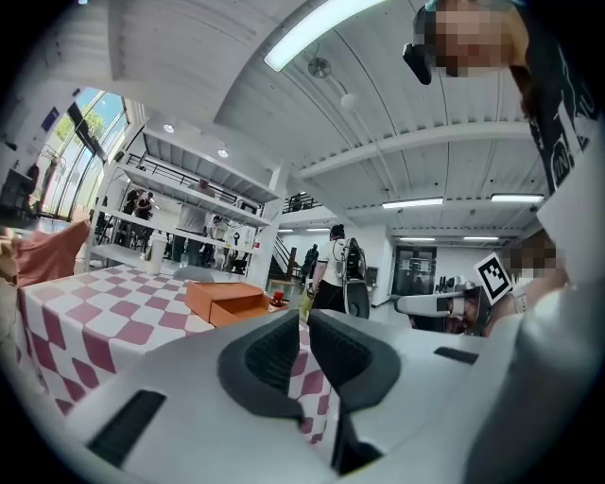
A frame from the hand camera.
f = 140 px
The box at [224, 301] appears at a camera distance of 0.36 meters.
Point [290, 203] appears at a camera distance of 5.89 meters.
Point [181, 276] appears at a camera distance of 0.74 meters.
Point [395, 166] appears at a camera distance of 2.07 meters.
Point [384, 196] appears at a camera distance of 2.97 meters.
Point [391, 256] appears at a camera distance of 5.13 meters.
